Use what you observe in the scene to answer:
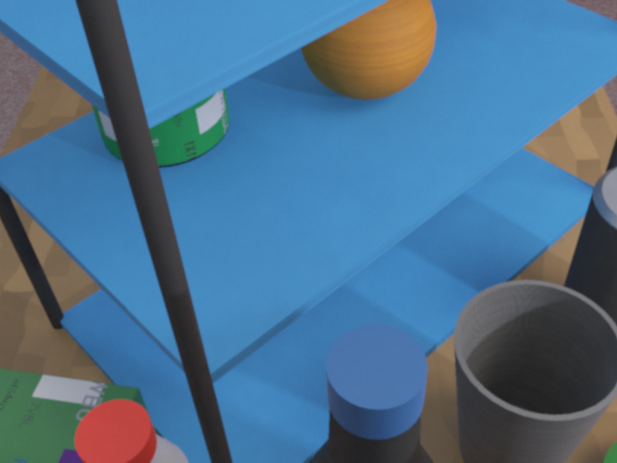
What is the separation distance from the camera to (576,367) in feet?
1.357

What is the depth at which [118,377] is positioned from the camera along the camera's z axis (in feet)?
1.602

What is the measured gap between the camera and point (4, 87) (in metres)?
2.189

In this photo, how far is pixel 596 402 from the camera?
0.388 meters

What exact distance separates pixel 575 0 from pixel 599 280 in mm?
2212

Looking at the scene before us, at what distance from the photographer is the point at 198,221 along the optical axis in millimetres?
387

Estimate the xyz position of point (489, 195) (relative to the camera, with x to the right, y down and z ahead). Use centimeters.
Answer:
(14.4, -2.9, 59.2)

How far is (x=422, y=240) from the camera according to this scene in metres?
0.561

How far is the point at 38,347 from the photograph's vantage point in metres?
0.517

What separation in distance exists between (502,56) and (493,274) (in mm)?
154

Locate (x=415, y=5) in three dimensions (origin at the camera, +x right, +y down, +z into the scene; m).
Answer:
(0.058, -0.124, 0.407)

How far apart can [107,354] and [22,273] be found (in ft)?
0.378

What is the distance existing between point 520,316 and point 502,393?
66 mm

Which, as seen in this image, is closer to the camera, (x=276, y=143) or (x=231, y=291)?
(x=231, y=291)

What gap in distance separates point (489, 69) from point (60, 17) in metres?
0.291

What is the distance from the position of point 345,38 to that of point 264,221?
0.110m

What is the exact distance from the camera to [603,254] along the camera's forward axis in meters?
0.427

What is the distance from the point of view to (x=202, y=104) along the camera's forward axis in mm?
398

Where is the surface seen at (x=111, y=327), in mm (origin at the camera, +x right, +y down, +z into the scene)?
(-136, 66, 517)
